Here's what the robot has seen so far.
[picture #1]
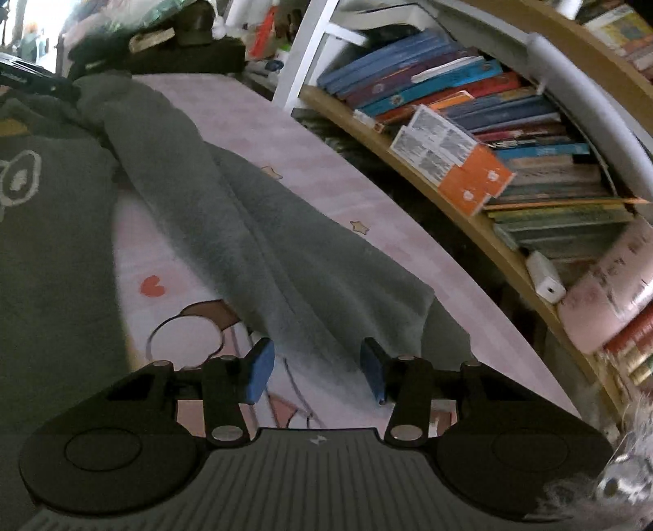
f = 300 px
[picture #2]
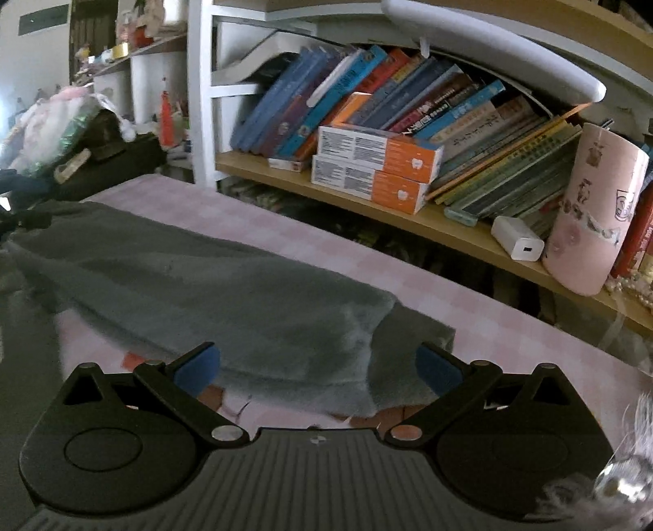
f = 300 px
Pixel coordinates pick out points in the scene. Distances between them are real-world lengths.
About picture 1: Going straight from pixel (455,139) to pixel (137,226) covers 34.7 cm.
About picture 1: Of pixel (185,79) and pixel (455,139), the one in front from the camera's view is pixel (455,139).
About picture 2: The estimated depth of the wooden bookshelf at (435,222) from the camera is 32.3 cm.
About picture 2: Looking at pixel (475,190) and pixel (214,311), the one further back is pixel (475,190).
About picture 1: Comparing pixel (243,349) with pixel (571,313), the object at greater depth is pixel (571,313).
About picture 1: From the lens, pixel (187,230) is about 19.1 cm away.
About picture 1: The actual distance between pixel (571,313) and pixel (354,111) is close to 41.0 cm.
